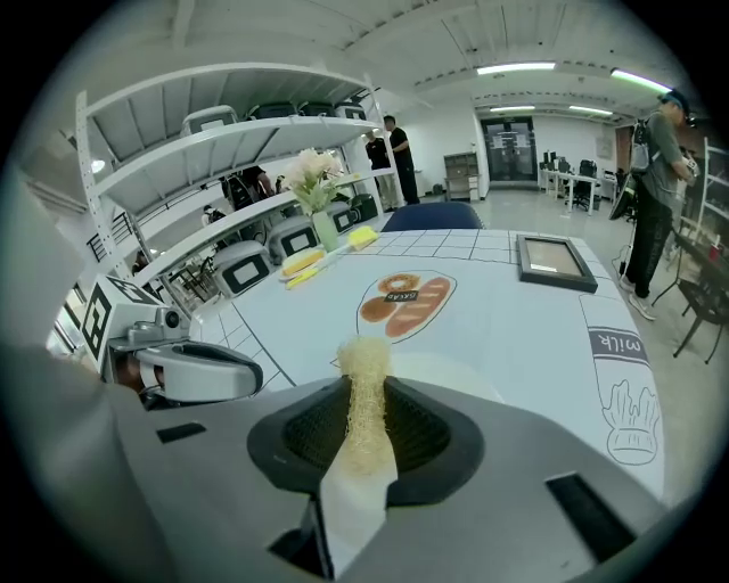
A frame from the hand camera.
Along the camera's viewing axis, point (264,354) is 0.223 metres out.
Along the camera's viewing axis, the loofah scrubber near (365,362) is 0.104 metres out.
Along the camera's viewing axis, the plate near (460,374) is 0.125 metres out.
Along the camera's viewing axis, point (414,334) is 0.184 metres out.
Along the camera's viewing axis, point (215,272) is 0.718 metres out.
